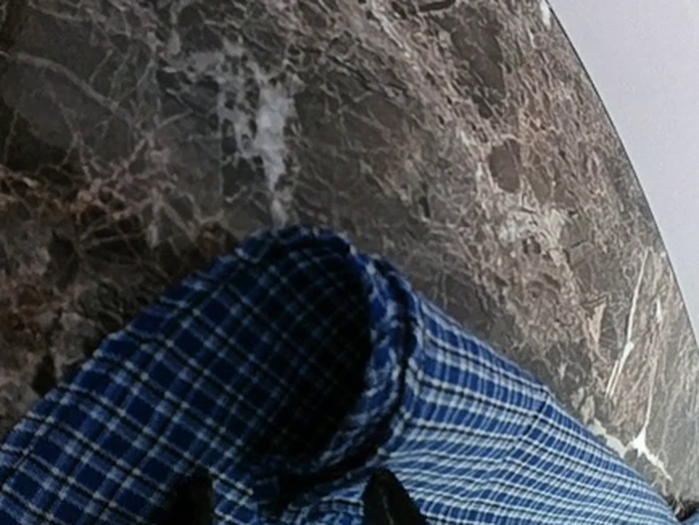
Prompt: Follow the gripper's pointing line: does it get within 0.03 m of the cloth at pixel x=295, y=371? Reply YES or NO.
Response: YES

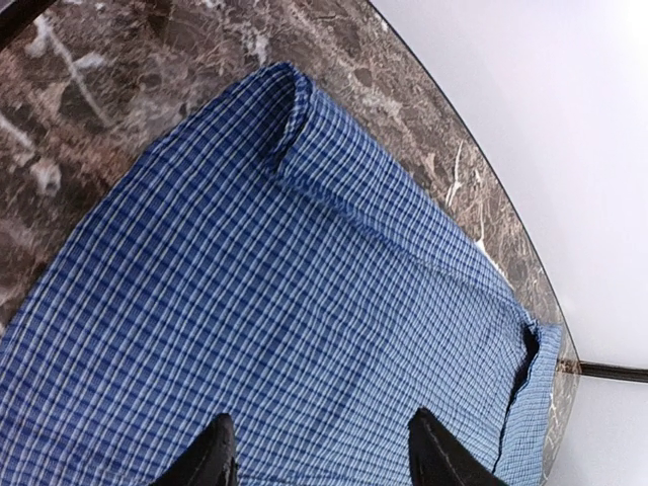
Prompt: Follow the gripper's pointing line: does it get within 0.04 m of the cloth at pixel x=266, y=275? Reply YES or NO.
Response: YES

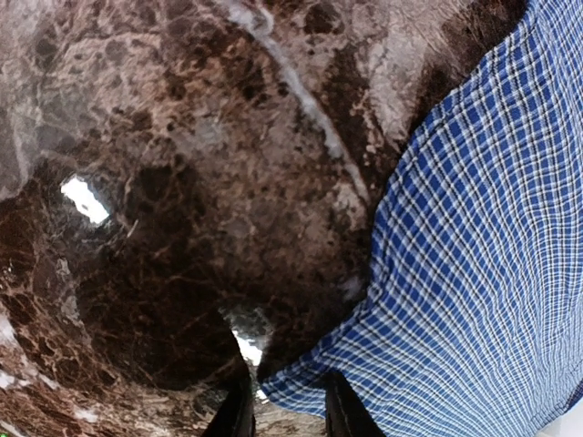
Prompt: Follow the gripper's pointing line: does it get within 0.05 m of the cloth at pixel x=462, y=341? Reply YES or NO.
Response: NO

